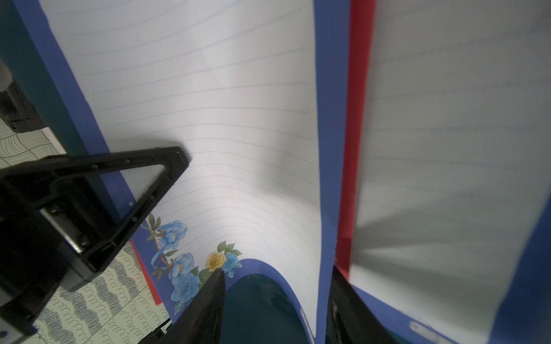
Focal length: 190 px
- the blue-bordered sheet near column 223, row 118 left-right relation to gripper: Left.
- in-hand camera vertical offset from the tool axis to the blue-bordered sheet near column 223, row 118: 2.5in up.
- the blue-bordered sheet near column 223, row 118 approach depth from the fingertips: 1.8in.
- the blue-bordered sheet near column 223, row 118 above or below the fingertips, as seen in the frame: Above.
